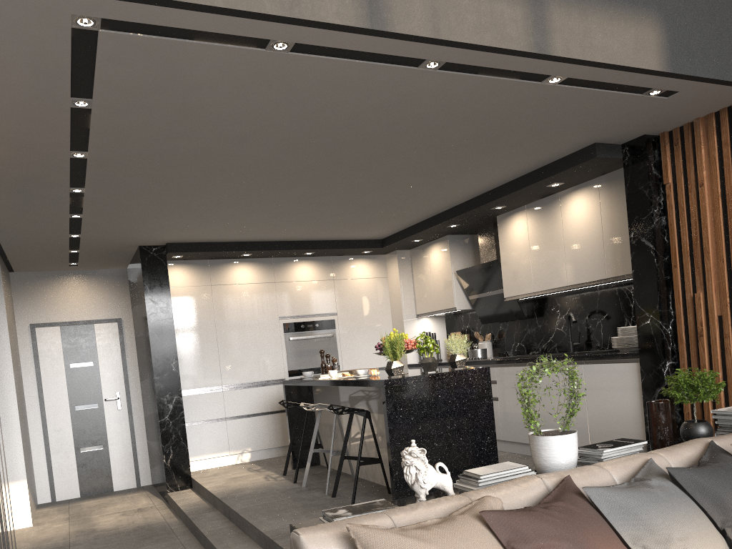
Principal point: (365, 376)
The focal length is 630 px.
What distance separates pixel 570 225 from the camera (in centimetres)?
527

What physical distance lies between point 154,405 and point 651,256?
4.87 m

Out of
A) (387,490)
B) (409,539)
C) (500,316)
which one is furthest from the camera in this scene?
(500,316)

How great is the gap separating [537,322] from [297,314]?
2.75m

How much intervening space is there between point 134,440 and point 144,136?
193 inches

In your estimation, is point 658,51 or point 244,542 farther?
point 244,542

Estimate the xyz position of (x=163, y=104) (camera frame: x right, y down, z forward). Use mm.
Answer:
(-982, -1317, 3033)

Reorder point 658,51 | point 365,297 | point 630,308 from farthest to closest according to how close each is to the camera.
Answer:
point 365,297 → point 630,308 → point 658,51

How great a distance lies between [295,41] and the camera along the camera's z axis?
8.40 feet

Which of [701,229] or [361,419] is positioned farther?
[361,419]

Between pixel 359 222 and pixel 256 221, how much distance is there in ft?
3.52

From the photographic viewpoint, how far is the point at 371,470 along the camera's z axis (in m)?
5.35

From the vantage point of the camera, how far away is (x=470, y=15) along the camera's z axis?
2.72m

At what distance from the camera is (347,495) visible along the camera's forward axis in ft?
16.2

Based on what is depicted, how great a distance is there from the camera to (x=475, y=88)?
3215 millimetres

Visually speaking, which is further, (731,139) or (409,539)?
(731,139)

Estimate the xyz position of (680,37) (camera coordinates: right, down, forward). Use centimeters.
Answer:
(166, -179, 330)

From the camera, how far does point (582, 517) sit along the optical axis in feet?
6.74

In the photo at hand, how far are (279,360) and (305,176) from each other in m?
3.10

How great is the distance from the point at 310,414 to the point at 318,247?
75.8 inches

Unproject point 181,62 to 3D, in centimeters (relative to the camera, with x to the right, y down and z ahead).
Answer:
(-78, -132, 264)

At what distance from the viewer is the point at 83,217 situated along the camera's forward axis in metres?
4.99

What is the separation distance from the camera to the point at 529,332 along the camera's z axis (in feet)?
21.3
